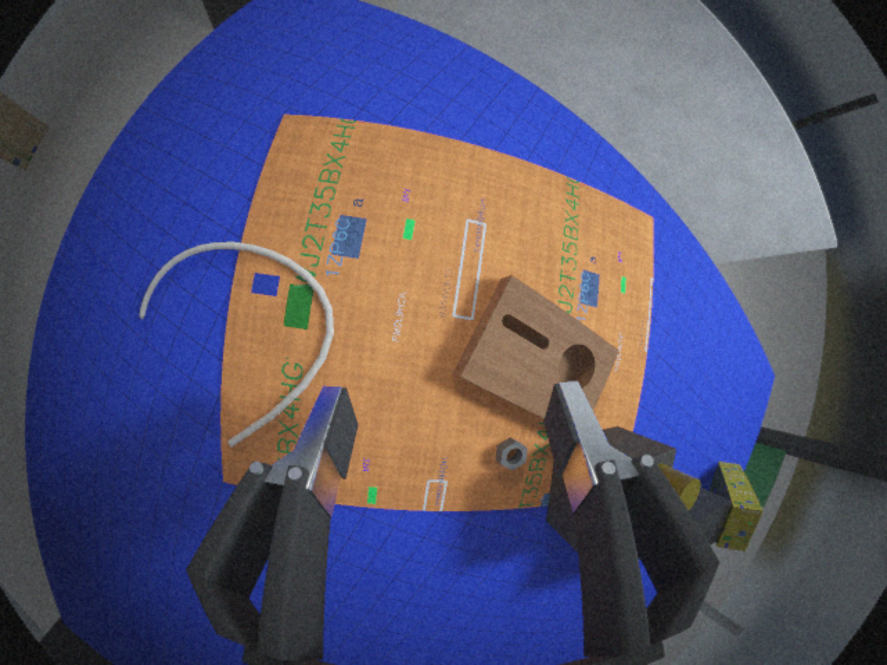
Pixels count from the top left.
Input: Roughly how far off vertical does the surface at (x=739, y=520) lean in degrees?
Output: 35
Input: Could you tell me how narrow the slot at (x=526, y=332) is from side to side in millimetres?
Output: 8
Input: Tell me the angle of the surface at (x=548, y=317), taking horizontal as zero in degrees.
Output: 0
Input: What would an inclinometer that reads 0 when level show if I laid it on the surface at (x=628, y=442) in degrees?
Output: 90
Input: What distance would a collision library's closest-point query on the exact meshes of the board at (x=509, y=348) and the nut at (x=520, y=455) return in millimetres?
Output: 22
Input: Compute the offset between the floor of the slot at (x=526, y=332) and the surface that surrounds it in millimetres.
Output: 13
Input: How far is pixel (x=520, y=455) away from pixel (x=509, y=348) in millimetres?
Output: 79
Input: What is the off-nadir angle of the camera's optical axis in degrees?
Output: 13
